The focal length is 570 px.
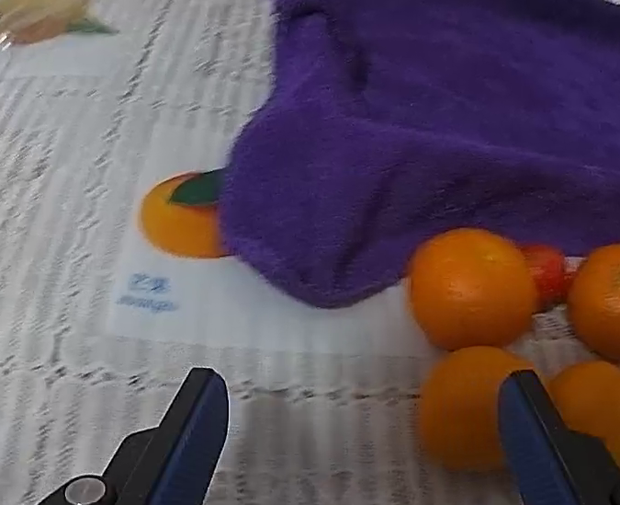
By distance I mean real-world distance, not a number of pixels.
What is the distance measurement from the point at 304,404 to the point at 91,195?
10.1cm

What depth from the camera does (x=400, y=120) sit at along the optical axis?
0.234m

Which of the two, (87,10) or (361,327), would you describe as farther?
(87,10)

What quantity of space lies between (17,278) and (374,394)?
11.3 centimetres

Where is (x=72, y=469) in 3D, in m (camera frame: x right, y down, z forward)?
(-0.061, 0.055, 0.127)

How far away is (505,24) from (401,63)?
0.369 ft

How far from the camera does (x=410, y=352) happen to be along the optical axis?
0.168m

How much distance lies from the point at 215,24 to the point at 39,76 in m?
0.095

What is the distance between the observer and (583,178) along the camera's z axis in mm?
183

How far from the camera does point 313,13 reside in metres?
0.216

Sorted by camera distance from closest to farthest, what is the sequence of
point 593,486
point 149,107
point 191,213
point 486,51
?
point 593,486
point 191,213
point 149,107
point 486,51

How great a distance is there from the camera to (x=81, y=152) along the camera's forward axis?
0.196 meters

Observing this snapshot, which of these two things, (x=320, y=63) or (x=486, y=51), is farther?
(x=486, y=51)

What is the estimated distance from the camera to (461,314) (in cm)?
15.6

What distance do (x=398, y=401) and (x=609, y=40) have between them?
1.058ft

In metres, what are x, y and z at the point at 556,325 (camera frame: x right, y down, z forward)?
(0.086, 0.026, 0.185)

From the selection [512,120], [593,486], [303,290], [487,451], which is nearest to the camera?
[593,486]

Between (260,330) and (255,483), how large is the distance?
4.6 cm

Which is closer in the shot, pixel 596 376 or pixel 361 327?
pixel 596 376

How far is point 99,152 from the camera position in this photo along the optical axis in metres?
0.198

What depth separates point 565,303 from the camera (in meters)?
0.182

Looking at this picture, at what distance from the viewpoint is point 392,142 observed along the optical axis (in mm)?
172

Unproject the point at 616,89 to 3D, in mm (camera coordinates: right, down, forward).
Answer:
(191, -102, 306)
